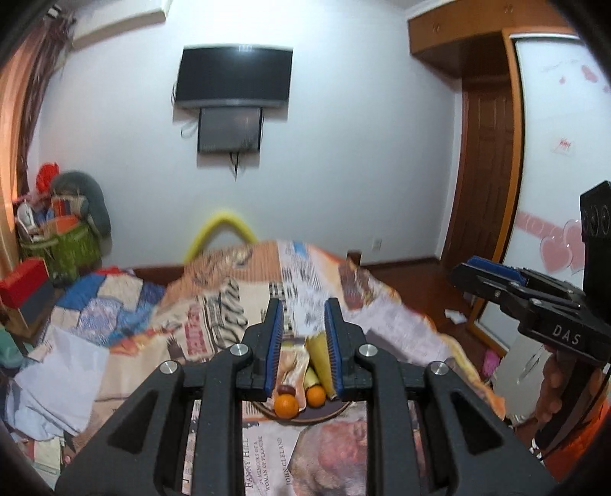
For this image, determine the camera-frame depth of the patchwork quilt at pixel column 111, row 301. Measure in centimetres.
67.1 centimetres.
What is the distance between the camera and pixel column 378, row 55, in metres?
1.366 metres.
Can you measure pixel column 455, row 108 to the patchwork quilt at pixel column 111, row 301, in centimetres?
302.0 centimetres.
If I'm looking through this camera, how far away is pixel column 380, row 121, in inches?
62.7 inches.
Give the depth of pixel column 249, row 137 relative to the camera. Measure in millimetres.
1305 millimetres.
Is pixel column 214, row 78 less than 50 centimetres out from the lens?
No.
